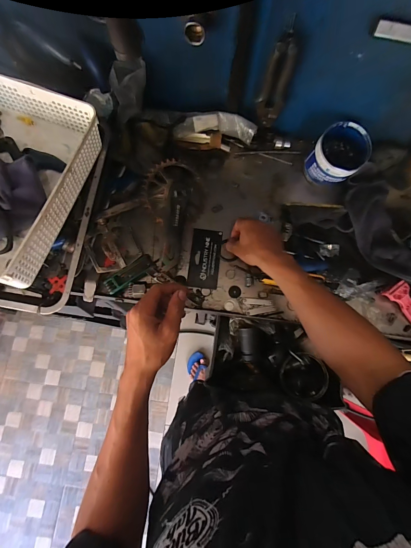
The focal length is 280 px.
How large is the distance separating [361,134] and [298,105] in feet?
0.465

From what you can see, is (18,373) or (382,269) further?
(18,373)

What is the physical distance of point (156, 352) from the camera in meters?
0.371

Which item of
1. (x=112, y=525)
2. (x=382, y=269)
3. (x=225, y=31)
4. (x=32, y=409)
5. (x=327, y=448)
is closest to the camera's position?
(x=327, y=448)

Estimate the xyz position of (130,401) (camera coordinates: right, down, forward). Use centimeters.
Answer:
(-9.7, 16.3, 36.0)

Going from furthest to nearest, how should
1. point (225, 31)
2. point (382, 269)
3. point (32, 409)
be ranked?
point (32, 409) > point (382, 269) > point (225, 31)

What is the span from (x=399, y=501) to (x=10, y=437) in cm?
156.7

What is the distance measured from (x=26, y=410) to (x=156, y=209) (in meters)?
1.262

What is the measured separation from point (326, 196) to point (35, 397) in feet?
4.763

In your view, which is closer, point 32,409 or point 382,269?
point 382,269

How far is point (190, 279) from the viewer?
58.4 centimetres

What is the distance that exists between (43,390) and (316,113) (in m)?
1.501

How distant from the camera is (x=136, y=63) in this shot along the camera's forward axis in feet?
1.631

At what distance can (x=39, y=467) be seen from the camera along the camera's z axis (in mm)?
1250

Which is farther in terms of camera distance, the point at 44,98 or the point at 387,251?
the point at 387,251

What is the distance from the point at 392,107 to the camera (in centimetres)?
53.2

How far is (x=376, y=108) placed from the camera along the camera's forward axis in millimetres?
545

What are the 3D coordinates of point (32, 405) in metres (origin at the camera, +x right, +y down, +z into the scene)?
(-0.792, 0.602, 1.282)

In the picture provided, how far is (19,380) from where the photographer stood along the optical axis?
131.3 cm

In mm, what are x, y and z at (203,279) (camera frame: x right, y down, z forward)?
(-5, 11, 584)

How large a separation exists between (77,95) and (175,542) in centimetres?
71.2

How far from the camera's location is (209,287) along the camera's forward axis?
583 millimetres

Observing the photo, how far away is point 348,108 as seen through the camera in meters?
0.567
